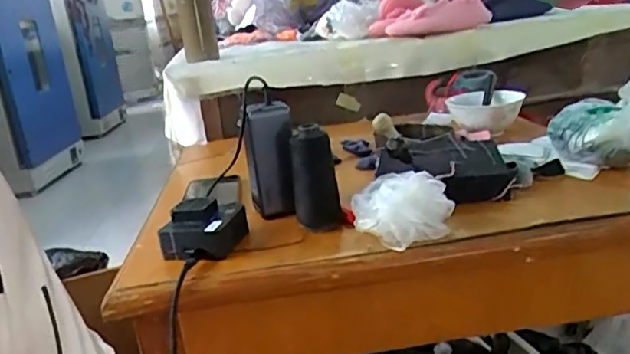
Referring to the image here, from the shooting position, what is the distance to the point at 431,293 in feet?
1.936

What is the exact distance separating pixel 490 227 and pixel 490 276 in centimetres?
4.9

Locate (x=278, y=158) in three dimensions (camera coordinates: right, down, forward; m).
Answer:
(-0.043, -0.022, 0.692)

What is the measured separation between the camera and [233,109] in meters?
1.194

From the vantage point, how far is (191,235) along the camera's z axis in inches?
23.92

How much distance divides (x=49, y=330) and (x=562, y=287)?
48.7 centimetres

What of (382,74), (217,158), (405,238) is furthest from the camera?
(382,74)

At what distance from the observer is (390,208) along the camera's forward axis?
0.578 m

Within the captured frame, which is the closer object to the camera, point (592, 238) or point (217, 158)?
point (592, 238)

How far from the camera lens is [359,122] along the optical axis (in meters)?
1.223

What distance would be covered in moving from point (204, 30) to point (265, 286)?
825 millimetres

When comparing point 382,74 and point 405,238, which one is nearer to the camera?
point 405,238

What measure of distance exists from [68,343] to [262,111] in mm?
443

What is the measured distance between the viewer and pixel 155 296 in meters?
0.554

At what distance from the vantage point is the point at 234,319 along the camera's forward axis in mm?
575

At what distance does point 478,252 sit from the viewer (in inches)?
22.60

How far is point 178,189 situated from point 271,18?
1112mm

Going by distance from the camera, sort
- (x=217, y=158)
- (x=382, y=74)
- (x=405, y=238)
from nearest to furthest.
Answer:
(x=405, y=238), (x=217, y=158), (x=382, y=74)

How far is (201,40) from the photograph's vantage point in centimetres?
126.2

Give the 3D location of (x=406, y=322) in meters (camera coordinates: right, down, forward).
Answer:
(0.095, 0.152, 0.602)

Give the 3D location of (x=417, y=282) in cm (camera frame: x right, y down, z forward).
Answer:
(10.2, 10.5, 57.7)

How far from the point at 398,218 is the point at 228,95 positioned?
0.722 metres

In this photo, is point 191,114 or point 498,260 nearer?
point 498,260
